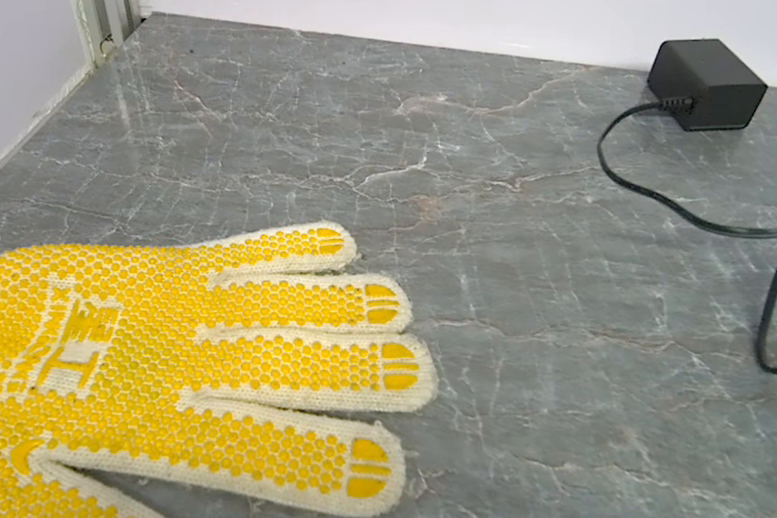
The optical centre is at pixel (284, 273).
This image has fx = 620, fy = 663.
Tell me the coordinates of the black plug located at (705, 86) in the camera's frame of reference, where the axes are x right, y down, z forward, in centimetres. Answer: (21.1, -8.9, 32.1)
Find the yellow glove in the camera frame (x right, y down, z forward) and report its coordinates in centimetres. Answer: (-9.6, 3.1, 22.9)
